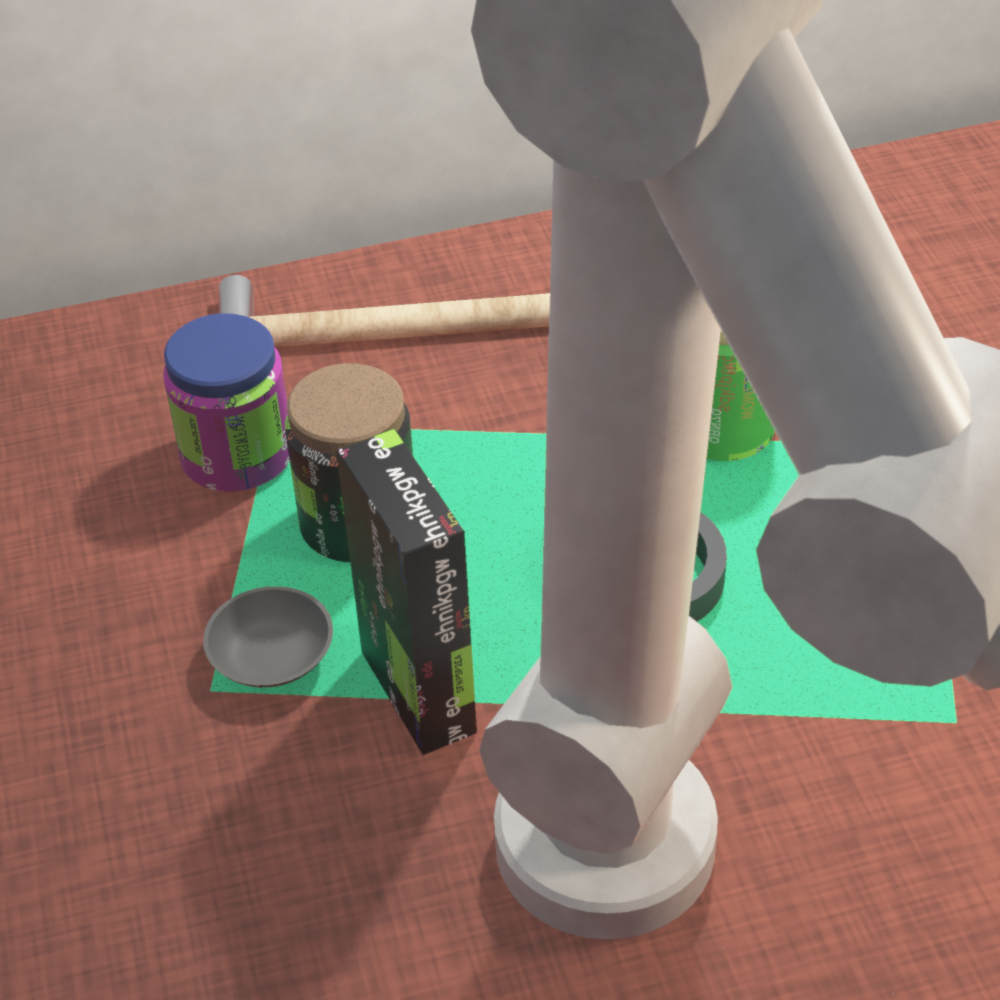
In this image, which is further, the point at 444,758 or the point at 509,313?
the point at 509,313

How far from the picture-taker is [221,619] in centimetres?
126.3

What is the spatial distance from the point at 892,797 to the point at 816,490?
18.56 inches

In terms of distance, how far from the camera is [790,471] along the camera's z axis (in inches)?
53.84

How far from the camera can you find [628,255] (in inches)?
30.67

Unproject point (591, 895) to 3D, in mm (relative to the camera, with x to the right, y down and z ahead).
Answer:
(51, 222, 1088)

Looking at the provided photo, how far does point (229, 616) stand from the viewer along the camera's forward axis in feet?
4.16

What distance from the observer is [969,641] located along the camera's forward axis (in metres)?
0.75

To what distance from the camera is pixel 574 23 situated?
69.4cm

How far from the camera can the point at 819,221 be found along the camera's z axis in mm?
726

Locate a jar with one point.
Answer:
(227, 401)

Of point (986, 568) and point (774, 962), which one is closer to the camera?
point (986, 568)

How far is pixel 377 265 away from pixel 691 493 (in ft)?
2.28

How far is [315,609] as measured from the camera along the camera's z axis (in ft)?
4.15

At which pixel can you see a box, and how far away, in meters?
[409, 589], 1.092 meters

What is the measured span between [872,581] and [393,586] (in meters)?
0.41

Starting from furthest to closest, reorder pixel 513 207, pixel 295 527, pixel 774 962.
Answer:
pixel 513 207 > pixel 295 527 > pixel 774 962

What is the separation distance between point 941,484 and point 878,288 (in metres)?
0.08

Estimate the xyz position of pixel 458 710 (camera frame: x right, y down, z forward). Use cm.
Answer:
(-2.5, 12.9, 118.8)
